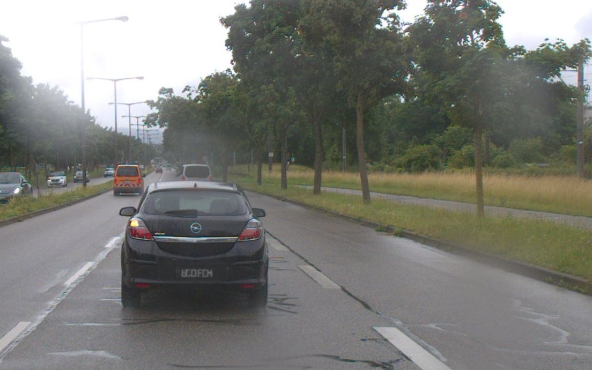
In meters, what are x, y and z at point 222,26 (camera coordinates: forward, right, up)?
(44.66, -3.80, 7.85)

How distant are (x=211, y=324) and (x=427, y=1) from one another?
13.7 m

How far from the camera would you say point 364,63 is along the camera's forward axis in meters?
31.9

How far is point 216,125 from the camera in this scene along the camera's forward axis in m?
76.9

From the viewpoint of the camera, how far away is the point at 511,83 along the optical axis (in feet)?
64.6

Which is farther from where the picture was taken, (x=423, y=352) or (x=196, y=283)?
(x=196, y=283)

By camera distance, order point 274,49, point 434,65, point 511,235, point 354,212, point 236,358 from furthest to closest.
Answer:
1. point 274,49
2. point 354,212
3. point 434,65
4. point 511,235
5. point 236,358

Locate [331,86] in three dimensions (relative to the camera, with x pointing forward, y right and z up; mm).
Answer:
(42122, 1671, 4565)

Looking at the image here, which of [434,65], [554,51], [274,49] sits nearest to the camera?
[554,51]

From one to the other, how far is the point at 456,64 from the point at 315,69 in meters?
26.4

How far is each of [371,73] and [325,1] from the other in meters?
3.30

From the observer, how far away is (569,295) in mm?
11868

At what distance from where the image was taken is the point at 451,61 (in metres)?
22.0

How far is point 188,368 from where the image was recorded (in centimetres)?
873

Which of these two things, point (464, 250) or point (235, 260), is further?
point (464, 250)

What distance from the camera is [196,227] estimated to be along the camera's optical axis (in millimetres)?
8835

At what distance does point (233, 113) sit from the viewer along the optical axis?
6899cm

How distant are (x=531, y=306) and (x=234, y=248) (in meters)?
4.00

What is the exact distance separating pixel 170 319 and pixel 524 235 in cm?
1030

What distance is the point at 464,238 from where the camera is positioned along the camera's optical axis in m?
18.6

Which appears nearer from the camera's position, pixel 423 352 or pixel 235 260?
pixel 423 352

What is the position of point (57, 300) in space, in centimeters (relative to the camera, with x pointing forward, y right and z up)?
(1039, -291, -134)

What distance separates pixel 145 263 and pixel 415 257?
8.76 meters
